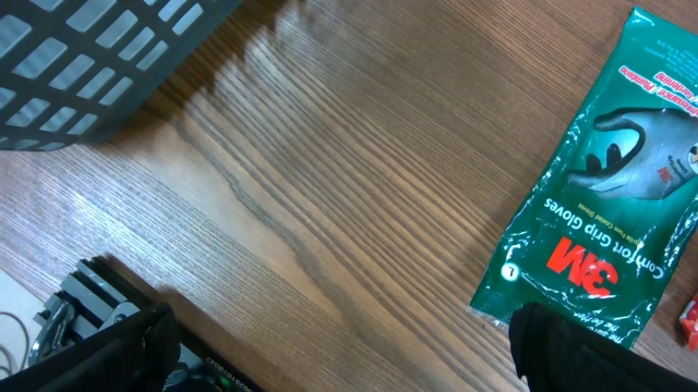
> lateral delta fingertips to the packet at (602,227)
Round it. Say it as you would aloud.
right twenty-one centimetres
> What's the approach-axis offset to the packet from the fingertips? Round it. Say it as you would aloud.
eighteen centimetres
